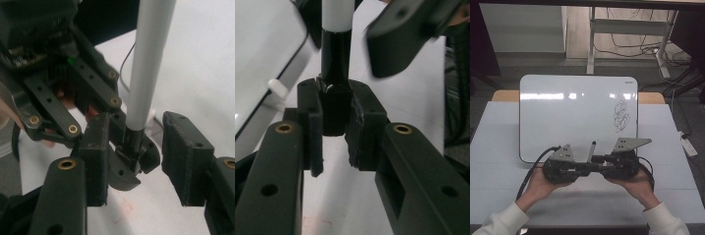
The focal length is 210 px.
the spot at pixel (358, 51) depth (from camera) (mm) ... 318
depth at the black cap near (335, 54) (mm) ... 100
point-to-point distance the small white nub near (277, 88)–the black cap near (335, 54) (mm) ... 116
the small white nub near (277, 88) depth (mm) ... 197
